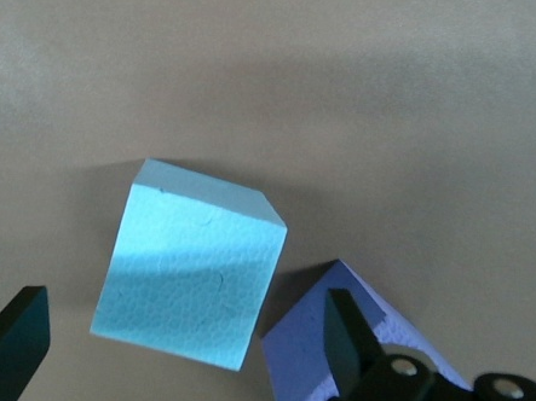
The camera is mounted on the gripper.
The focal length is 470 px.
Q1. Is the cube near (189, 266) within a radius of 4 cm around the gripper fingertips?
A1. Yep.

